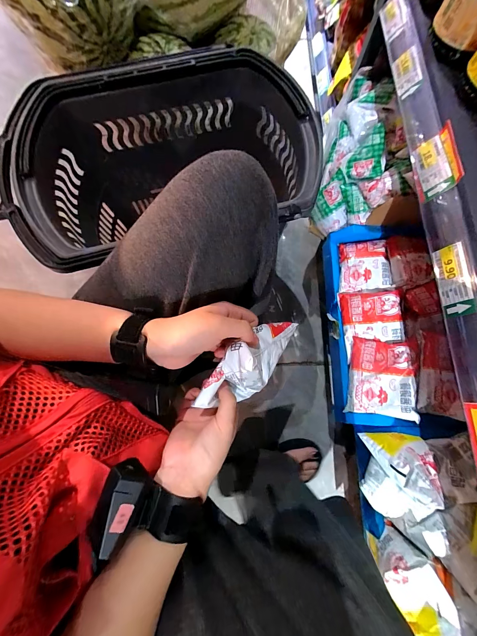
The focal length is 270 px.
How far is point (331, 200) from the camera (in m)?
0.577
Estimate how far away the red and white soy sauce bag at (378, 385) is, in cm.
48.1
